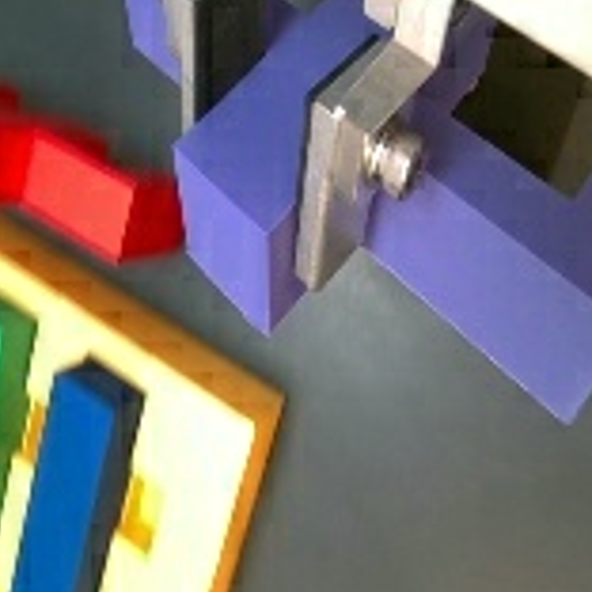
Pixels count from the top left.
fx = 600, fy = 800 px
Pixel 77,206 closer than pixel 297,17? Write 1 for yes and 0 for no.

0

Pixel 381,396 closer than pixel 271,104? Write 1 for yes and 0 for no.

0

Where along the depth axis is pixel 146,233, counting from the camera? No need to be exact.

31 centimeters

